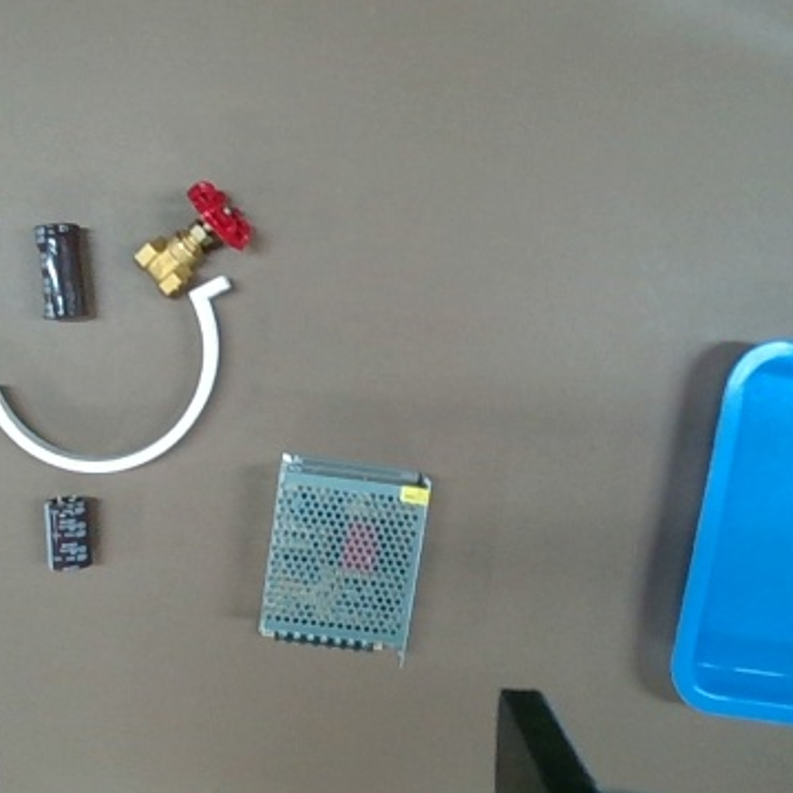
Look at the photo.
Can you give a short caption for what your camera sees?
Assorted hardware parts beside a blue tray
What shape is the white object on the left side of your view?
A curved, C-like arc
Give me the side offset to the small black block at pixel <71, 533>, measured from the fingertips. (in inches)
About 5.7 inches to the left.
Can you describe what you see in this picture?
I see a brass valve with a red handle, two dark cylindrical capacitors, a curved white piece, a perforated metal box and part of a blue tray on a grey-brown surface, with a black shape at the bottom edge.
